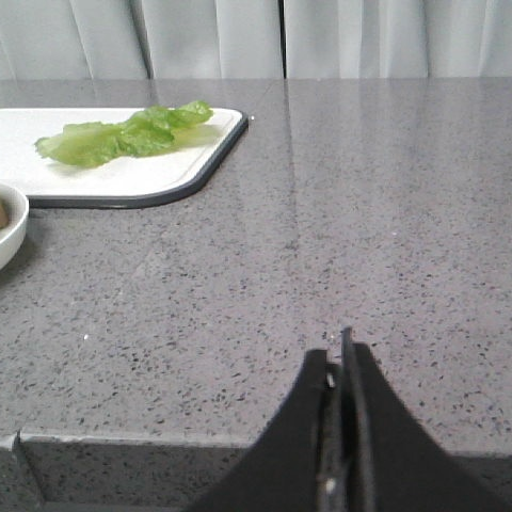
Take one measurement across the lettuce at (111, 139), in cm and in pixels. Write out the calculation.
Actual size ≈ 14.2 cm
Opposite edges: (41, 154), (208, 119)
Size in the image = √((208 - 41)² + (154 - 119)²) = 171 px
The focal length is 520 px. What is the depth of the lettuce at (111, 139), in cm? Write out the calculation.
Distance = focal length × actual size / size in the image = 520 × 14.2 / 171 = 43.2 cm
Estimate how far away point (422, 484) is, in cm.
6.5
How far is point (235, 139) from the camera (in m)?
0.497
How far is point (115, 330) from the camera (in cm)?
25.2
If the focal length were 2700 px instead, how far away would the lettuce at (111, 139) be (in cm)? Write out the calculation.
Distance = focal length × actual size / size in the image = 2700 × 14.2 / 171 = 224.2 cm
